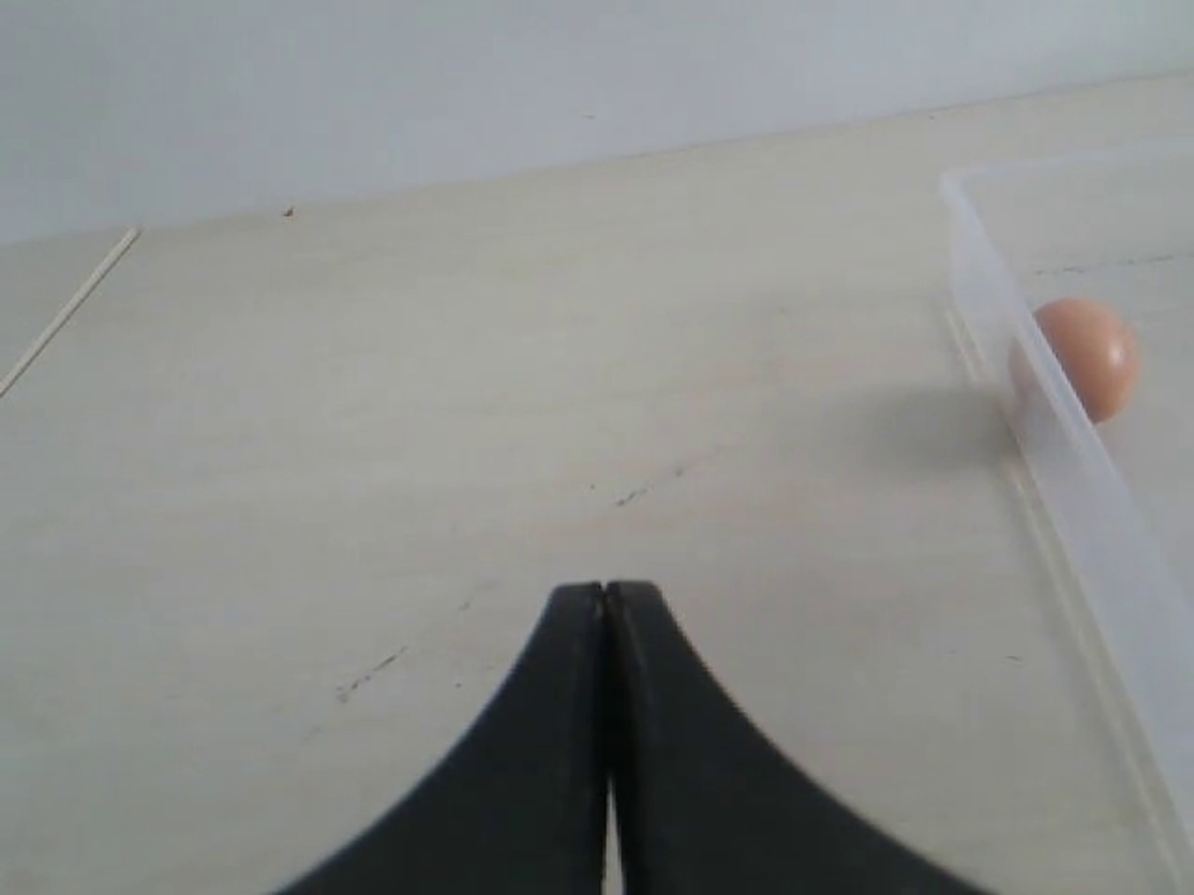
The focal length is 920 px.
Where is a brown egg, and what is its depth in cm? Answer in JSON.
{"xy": [1092, 344], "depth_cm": 34.2}
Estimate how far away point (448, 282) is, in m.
0.54
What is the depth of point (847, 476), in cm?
36.1
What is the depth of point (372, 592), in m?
0.35
